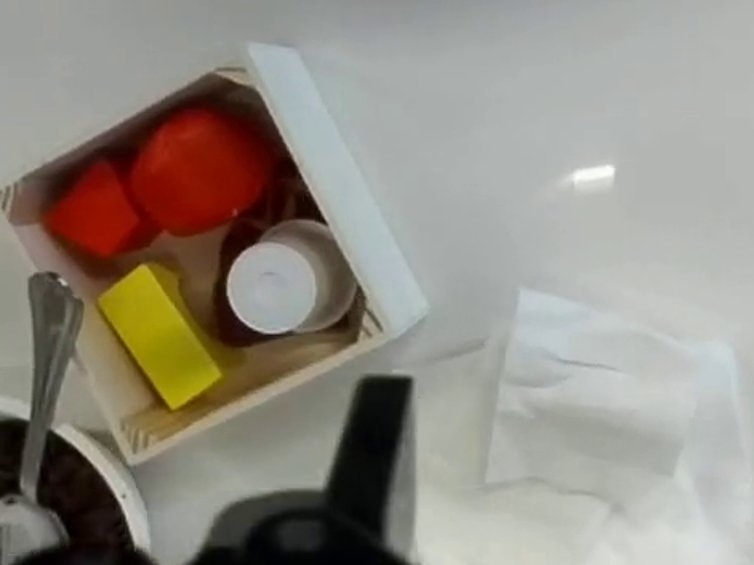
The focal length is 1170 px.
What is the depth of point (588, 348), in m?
0.475
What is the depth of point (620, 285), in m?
0.515
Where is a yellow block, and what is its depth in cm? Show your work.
Pixel: (143, 309)
Edge pixels: (125, 275), (204, 390)
Apparent size = √((204 − 125)² + (390 − 275)²) = 140 px
Actual size ≈ 6.1 cm
Depth = focal length × actual size / apparent size = 1170 × 6.1 / 140 = 51.0 cm
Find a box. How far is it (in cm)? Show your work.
Pixel: (263, 88)
Edge pixels: (138, 113), (281, 390)
Apparent size = √((281 − 138)² + (390 − 113)²) = 312 px
Actual size ≈ 13.3 cm
Depth = focal length × actual size / apparent size = 1170 × 13.3 / 312 = 49.9 cm
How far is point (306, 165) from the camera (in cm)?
46.3
